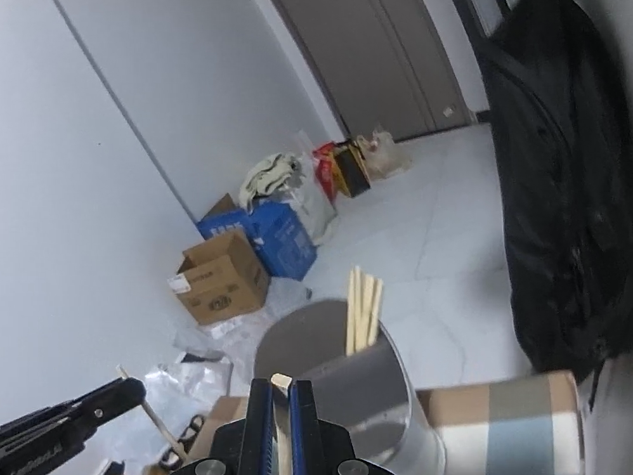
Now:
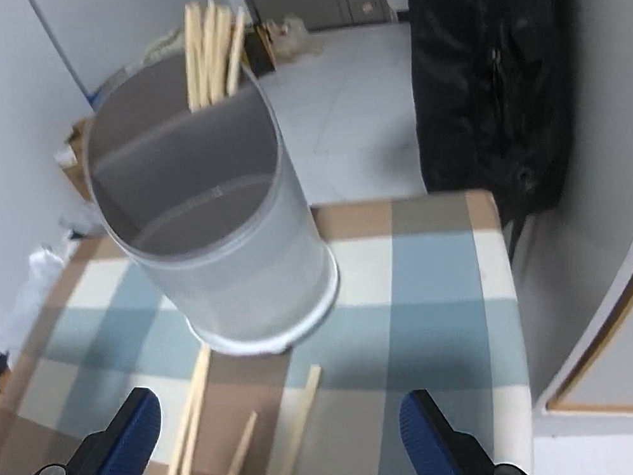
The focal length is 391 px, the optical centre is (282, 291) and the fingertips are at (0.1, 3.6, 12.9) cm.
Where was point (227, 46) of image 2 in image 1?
[370, 304]
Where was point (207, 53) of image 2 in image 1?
[356, 313]
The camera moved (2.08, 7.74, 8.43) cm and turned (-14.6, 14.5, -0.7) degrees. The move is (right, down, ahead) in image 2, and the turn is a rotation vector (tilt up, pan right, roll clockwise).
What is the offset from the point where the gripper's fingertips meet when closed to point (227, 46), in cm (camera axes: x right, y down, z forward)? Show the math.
Same point in image 1: (370, 304)
Lens distortion: too large to triangulate
Estimated depth ≈ 18.5 cm
Right of the camera ≈ -3.1 cm
Down from the camera ≈ -13.6 cm
From the fingertips = (right, down, depth) − fingertips = (-3.1, -13.6, 18.5) − (0.1, 3.6, 12.9) = (-3.2, -17.2, 5.6) cm
Would closing now pinch that exact spot? no
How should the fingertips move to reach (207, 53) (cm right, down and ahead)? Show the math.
Same point in image 1: (356, 313)
Lens distortion: too large to triangulate
Estimated depth ≈ 19.0 cm
Right of the camera ≈ -4.3 cm
Down from the camera ≈ -13.6 cm
From the fingertips = (right, down, depth) − fingertips = (-4.3, -13.6, 19.0) − (0.1, 3.6, 12.9) = (-4.4, -17.2, 6.1) cm
Would closing now pinch that exact spot? no
